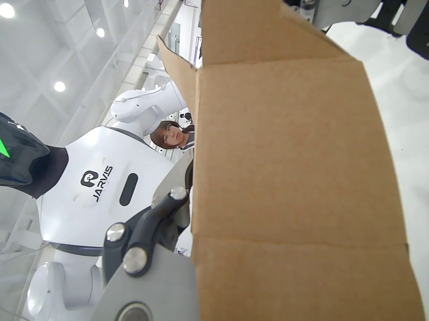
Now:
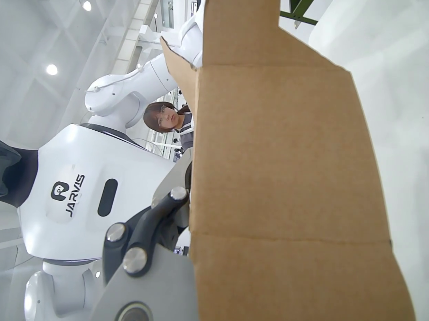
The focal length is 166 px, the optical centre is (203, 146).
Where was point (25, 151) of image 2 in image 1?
[51, 147]
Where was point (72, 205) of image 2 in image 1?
[99, 191]
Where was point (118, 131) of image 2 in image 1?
[138, 137]
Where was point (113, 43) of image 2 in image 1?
[121, 68]
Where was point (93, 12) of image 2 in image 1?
[105, 38]
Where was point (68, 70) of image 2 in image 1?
[74, 89]
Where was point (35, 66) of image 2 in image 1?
[44, 82]
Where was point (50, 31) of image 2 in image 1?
[63, 52]
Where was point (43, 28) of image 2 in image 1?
[56, 48]
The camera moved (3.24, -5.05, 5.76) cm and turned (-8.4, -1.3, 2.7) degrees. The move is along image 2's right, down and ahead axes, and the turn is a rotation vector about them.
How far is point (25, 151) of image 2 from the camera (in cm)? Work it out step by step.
In image 1: (51, 147)
Lens distortion: too large to triangulate
Depth by eye ≈ 35.7 cm
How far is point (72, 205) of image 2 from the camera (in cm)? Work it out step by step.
In image 1: (99, 191)
Lens distortion: too large to triangulate
Depth by eye ≈ 27.3 cm
